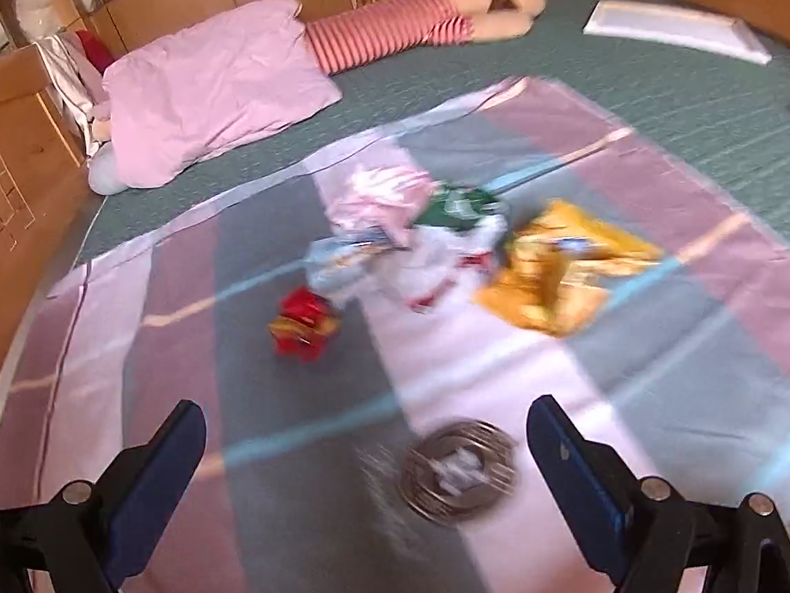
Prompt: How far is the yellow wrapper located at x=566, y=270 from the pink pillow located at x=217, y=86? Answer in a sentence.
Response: It comes to 76.7 centimeters.

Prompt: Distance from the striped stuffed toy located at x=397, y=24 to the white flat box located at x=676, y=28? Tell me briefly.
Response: 75.3 centimeters or so.

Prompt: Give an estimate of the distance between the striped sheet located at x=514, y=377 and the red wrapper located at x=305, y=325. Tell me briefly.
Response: ~17.9 centimeters

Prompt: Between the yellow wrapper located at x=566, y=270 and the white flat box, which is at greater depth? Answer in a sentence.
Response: The white flat box sits farther back.

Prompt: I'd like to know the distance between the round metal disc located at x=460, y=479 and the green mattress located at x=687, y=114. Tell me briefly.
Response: About 61.1 centimeters apart.

